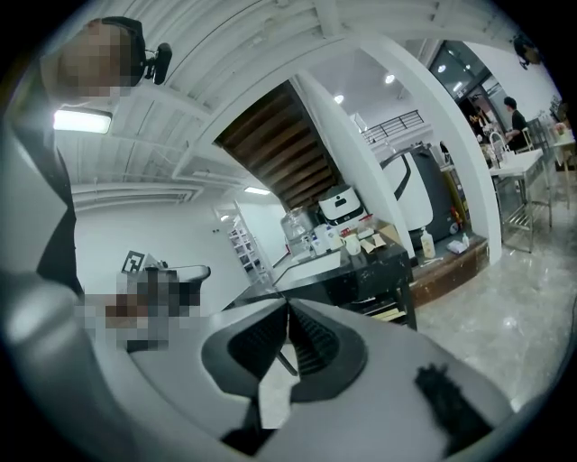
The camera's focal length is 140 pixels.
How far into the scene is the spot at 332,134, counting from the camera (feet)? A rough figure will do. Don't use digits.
five feet
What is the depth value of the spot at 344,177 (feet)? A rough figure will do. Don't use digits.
eight feet
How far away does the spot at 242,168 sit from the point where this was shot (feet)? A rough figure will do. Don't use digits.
eight feet
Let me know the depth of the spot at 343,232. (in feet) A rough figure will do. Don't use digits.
five feet
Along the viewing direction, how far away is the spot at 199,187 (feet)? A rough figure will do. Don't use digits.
seven feet
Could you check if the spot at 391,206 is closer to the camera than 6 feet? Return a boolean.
true
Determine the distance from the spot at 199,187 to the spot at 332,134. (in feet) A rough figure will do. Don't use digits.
eight feet
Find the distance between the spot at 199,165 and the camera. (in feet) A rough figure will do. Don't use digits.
seven feet
